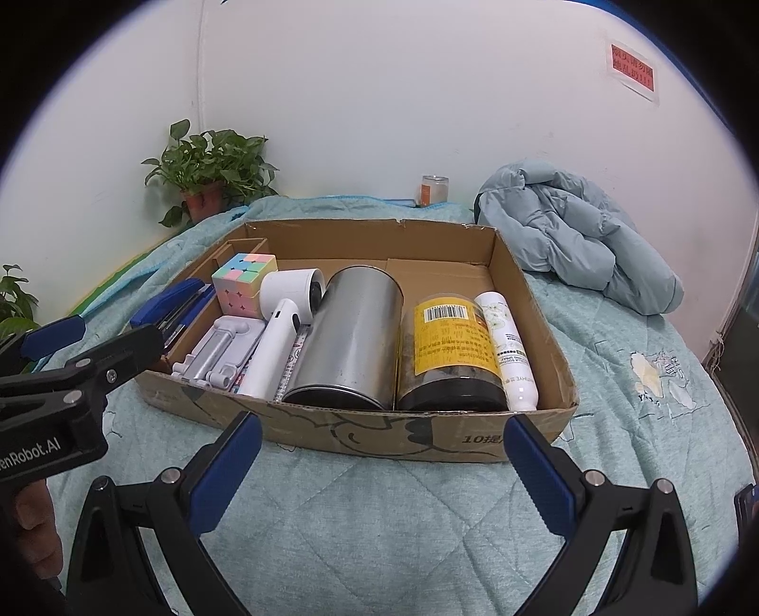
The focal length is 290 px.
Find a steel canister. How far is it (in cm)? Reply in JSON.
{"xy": [351, 341], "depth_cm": 21.0}
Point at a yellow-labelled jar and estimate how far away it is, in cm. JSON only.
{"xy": [451, 351], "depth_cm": 19.6}
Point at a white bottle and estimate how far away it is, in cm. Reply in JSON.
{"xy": [510, 351], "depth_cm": 24.7}
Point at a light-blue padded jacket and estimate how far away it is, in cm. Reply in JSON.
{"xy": [574, 237], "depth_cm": 41.3}
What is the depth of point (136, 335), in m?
0.090
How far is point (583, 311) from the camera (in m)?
0.382
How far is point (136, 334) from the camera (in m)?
0.090
